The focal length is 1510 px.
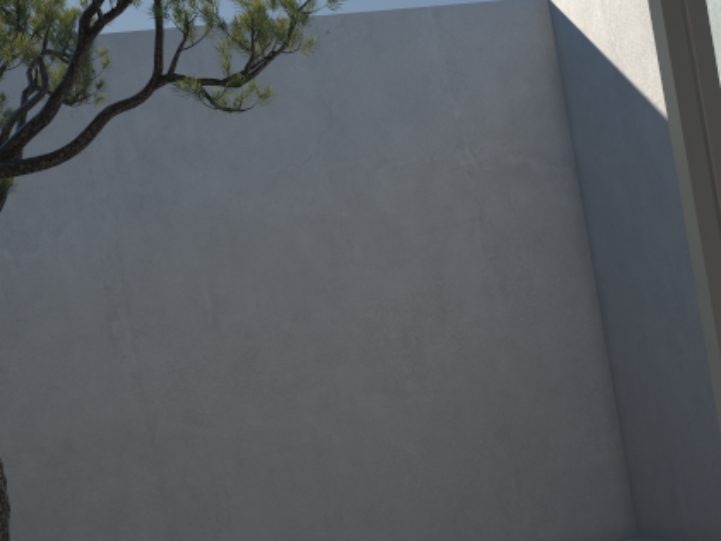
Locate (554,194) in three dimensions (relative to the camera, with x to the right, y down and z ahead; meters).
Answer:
(0.97, -0.38, 7.58)

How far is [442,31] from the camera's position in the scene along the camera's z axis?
7.53m

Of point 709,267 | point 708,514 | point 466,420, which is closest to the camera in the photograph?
point 709,267

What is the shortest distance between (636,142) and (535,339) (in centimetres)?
113

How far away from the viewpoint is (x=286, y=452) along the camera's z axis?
7082 mm

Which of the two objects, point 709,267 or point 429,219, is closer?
point 709,267

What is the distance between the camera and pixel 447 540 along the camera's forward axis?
7.23 metres

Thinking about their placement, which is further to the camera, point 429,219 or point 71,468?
point 429,219

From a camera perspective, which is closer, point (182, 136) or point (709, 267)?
point (709, 267)

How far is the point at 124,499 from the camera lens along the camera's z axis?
22.5 feet

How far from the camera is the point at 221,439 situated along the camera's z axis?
7.01 metres

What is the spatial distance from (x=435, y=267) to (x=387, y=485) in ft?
3.54

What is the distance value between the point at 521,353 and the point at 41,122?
172 inches

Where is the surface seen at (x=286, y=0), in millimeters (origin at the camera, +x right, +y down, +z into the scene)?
(-147, -547, 3159)

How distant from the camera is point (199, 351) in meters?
7.03

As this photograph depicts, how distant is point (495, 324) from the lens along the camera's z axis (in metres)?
7.42

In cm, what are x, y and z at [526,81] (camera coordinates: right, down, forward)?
(83, -94, 761)

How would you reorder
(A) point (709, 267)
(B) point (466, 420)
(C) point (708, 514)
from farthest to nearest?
(B) point (466, 420) > (C) point (708, 514) > (A) point (709, 267)

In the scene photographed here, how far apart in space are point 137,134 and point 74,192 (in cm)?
40

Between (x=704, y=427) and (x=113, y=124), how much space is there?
3006mm

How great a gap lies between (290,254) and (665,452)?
6.59ft

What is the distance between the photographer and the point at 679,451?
6935 millimetres

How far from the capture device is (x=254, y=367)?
23.3ft
